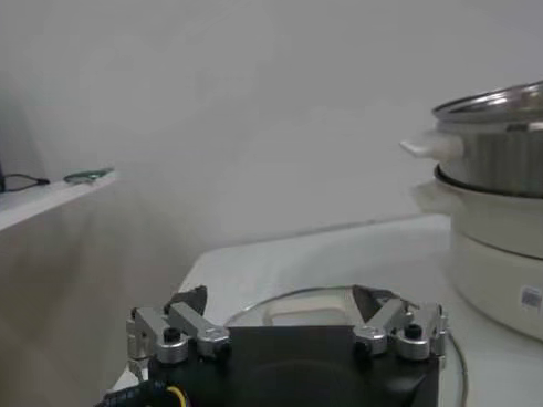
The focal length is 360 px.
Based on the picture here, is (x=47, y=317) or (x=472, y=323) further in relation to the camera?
(x=47, y=317)

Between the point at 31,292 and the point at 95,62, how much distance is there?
1.828 ft

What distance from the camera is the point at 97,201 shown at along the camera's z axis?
0.771m

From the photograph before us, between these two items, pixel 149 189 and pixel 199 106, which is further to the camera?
pixel 149 189

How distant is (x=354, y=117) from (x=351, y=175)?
108 mm

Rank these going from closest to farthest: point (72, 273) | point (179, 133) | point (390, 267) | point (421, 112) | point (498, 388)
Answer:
point (498, 388)
point (390, 267)
point (421, 112)
point (179, 133)
point (72, 273)

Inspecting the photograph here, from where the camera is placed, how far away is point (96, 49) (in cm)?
69.0

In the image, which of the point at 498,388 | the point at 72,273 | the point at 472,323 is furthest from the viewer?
the point at 72,273

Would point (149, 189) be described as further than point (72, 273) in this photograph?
No

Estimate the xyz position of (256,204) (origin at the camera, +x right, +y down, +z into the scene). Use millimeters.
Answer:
(-32, 1, 739)

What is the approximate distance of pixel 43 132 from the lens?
74.3 cm

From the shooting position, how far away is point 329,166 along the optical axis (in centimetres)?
70.6

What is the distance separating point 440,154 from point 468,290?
0.159m

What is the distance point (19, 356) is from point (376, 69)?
1.068 metres

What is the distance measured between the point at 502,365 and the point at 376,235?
35.4 centimetres

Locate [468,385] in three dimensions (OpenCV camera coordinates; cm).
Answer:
(17.0, 15.7, 31.3)

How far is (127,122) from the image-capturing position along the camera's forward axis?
721mm

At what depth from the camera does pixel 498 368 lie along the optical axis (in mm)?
323

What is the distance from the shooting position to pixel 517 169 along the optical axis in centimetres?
30.8

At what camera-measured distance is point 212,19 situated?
656mm

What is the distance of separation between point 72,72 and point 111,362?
2.195ft

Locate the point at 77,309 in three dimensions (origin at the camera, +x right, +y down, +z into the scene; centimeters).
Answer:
(-45.9, 25.0, 84.2)

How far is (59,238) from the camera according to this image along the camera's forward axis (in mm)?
800
